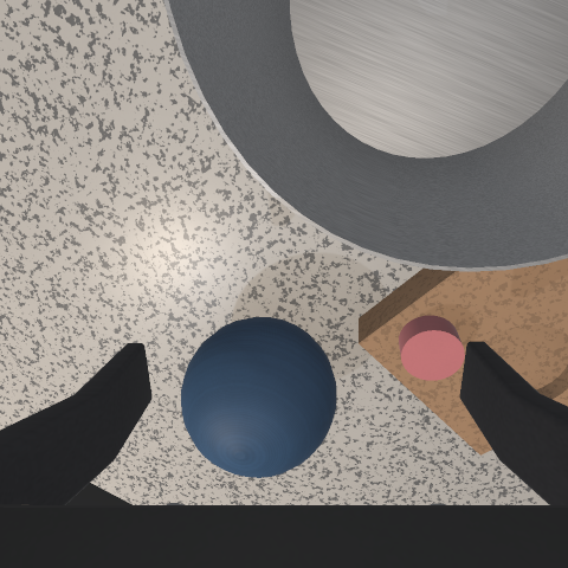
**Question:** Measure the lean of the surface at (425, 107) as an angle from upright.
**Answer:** 90 degrees

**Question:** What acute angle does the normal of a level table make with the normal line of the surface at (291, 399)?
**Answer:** 50 degrees

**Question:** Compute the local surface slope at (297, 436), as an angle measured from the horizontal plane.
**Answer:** 37 degrees

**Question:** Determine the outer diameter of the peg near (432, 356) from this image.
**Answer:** 2.4 centimeters

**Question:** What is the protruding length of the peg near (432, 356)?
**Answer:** 1.1 centimeters

